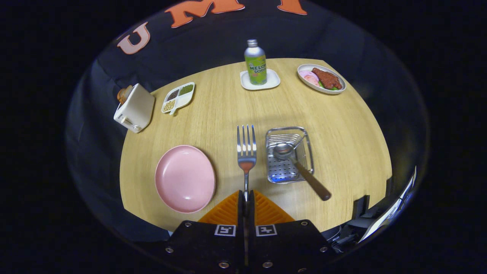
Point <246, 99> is 0 inches above the tabletop.
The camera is 11 inches above the tabletop.
